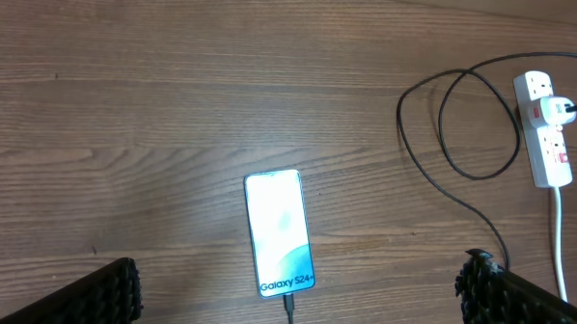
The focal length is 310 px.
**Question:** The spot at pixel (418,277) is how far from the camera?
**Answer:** The spot at pixel (418,277) sits about 0.457 m away.

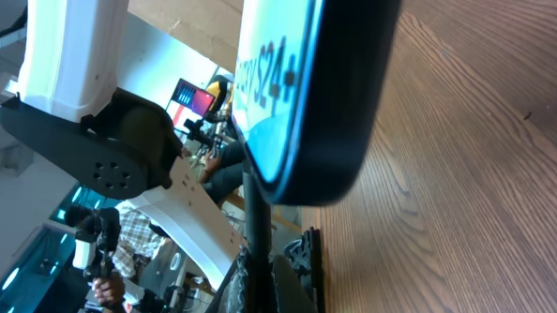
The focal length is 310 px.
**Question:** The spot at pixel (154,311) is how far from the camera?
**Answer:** The spot at pixel (154,311) sits about 1.384 m away.

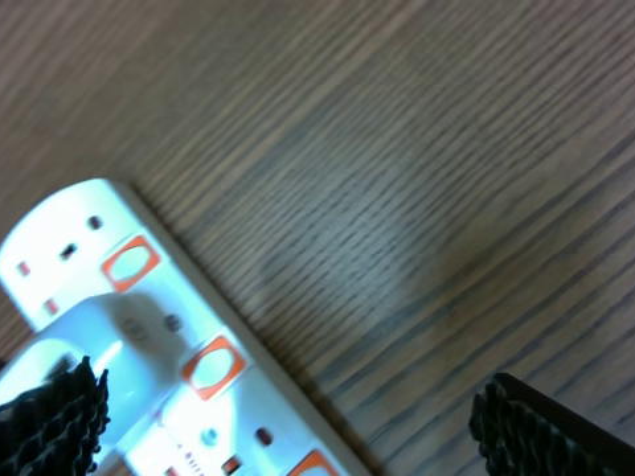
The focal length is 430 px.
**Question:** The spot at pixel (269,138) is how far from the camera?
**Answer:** The spot at pixel (269,138) sits about 0.190 m away.

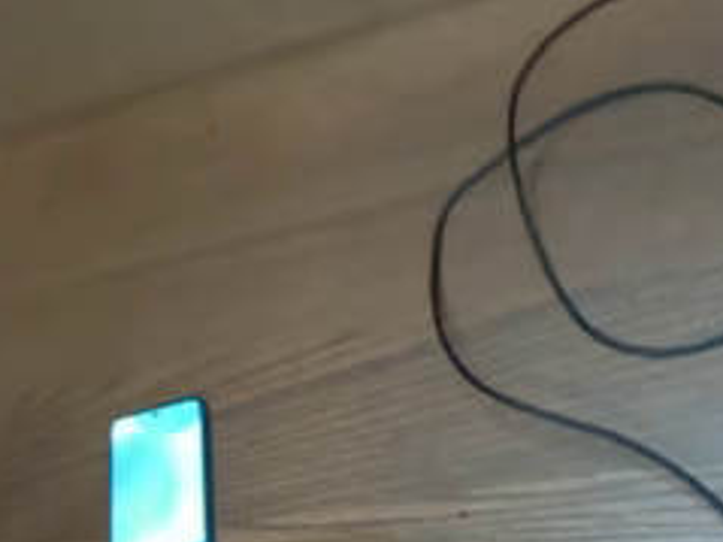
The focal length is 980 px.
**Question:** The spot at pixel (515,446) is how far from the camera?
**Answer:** The spot at pixel (515,446) sits about 0.582 m away.

